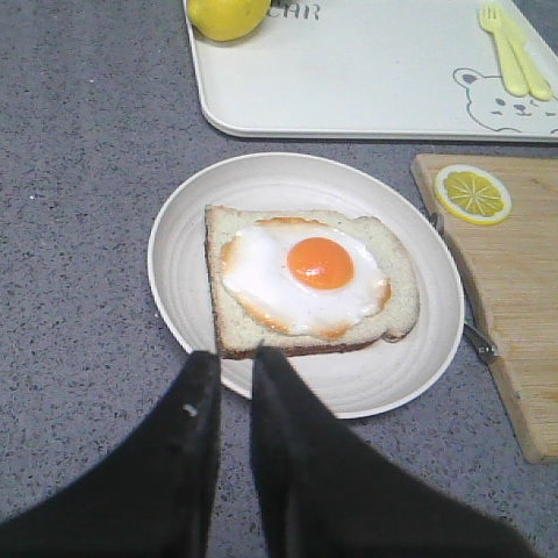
> How should the round white plate near (x=181, y=244) be displaced, using the camera's left/right, up/down and forward/back directions, so that it sits where the open sandwich near (x=309, y=279) is? (Unit: cm)
Right 8.0cm, then down 2.2cm, then back 2.4cm
> Does the open sandwich measure narrower than 28cm? True or false?
True
